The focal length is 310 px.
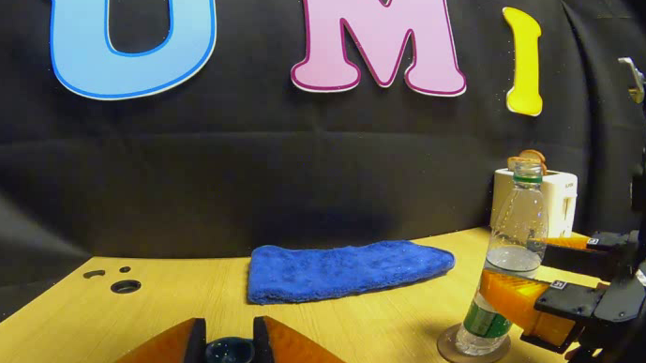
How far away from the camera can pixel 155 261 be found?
0.504 metres

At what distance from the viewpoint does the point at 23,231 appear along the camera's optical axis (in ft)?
1.176

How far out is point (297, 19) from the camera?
40.1cm

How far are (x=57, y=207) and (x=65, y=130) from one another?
18.2 cm

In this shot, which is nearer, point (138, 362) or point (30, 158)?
point (138, 362)

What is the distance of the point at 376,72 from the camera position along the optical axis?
17.99 inches

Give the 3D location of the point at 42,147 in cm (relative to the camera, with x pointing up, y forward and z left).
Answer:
(6.8, 32.9, 46.0)

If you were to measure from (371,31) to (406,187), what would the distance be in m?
0.314

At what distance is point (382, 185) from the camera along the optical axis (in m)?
0.535

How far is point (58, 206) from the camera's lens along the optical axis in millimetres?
384

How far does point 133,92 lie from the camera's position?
13.55 inches

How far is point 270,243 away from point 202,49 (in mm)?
396

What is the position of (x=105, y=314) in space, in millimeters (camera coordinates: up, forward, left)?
(-221, 293, 283)

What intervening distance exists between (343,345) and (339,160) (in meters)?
0.318

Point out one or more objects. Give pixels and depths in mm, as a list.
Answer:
- teacup lid (229, 354): 111 mm

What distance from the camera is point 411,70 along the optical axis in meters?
0.469

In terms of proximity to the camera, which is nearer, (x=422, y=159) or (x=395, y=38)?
(x=395, y=38)

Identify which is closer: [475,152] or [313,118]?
[313,118]
